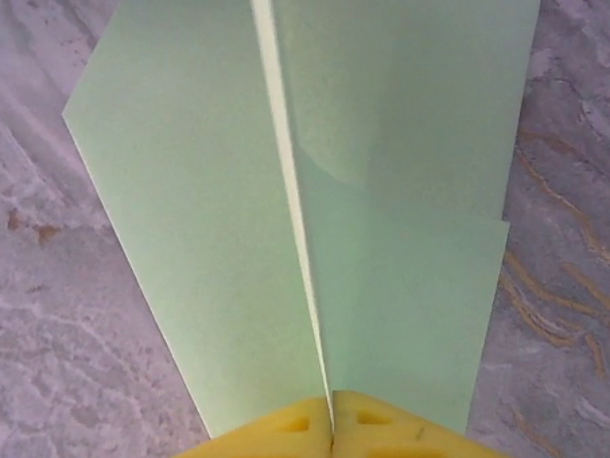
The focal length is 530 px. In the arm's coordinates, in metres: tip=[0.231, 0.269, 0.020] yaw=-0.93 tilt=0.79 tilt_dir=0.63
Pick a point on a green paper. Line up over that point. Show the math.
Green paper: pixel (167, 113)
Going straight down, the gripper lands at: (332, 421)
Gap right in the image ≈ -0.034 m
Gap up in the image ≈ 0.064 m
Image right, in the arm's axes = (cos(yaw), sin(yaw)) = (cos(-0.93), sin(-0.93)) = (0.598, -0.802)
Image up, in the arm's axes = (-sin(yaw), cos(yaw)) = (0.802, 0.598)
Move = gap right × image right + gap up × image up = -0.034 × (0.598, -0.802) + 0.064 × (0.802, 0.598) = (0.031, 0.066) m
Target = tip + move = (0.231, 0.269) + (0.031, 0.066) = (0.262, 0.335) m
Distance to move = √(0.031² + 0.066²) = 0.073 m
Lined up to begin with (within 0.02 m)? 0.073 ≥ 0.02, so no
